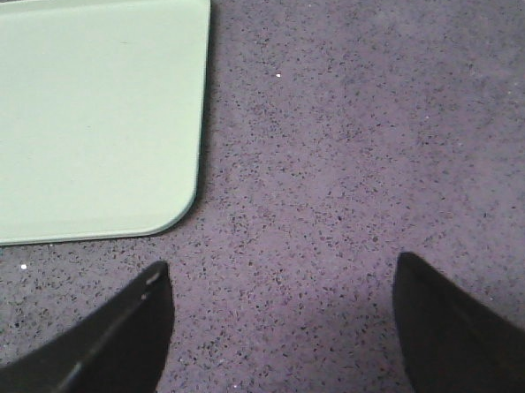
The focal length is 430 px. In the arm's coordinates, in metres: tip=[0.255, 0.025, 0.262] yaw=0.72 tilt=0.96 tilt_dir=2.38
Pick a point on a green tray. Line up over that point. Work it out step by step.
Green tray: at (98, 110)
Where the gripper would land: (331, 383)
Offset right in the picture ≈ -0.176 m
Offset up in the picture ≈ 0.212 m
Picture right, in the arm's axes = (cos(yaw), sin(yaw)) = (cos(0.72), sin(0.72)) = (0.752, 0.659)
Picture up, in the arm's axes = (-sin(yaw), cos(yaw)) = (-0.659, 0.752)
Move = offset right × picture right + offset up × picture up = -0.176 × (0.752, 0.659) + 0.212 × (-0.659, 0.752) = (-0.272, 0.043) m
Target = tip + move = (0.255, 0.025) + (-0.272, 0.043) = (-0.017, 0.068) m
Distance to move = √((-0.272)² + 0.043²) = 0.275 m
Lined up before moving (within 0.02 m)? 0.275 ≥ 0.02, so no
